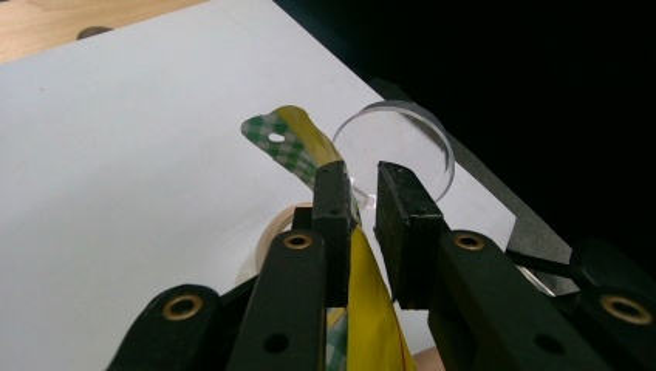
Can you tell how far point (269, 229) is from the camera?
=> 221 mm
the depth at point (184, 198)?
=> 300 mm
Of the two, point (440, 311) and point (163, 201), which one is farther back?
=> point (163, 201)
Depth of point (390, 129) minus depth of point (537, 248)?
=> -1299 mm
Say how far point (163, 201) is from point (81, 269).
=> 77 mm
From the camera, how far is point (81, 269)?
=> 244 mm
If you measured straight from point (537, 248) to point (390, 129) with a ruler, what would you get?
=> 1614 mm
